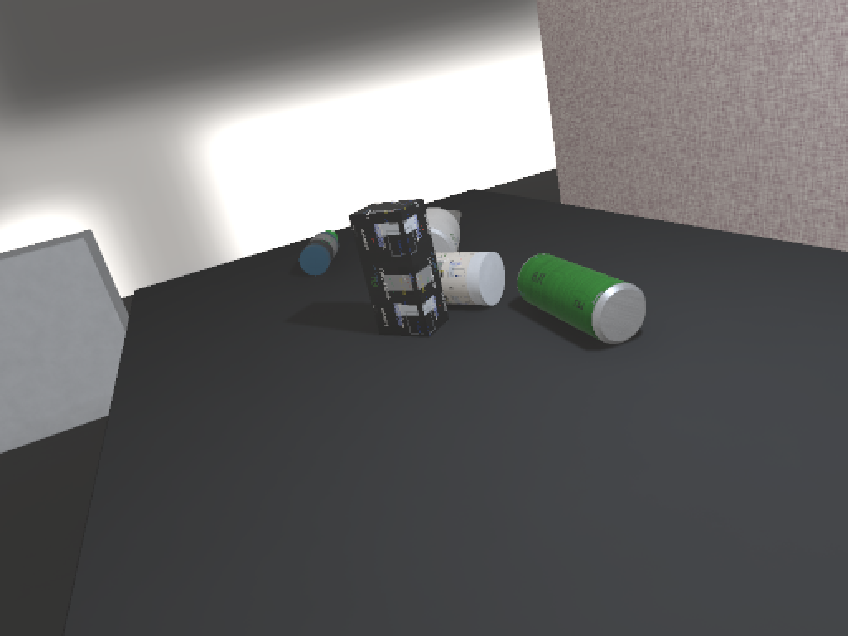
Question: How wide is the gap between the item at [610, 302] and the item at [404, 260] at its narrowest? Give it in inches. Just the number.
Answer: 3.0

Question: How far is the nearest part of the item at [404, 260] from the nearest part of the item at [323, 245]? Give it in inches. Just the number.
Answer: 10.5

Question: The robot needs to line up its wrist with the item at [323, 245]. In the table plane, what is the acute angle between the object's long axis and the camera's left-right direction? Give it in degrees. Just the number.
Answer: 89

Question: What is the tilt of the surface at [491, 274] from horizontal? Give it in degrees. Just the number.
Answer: 90

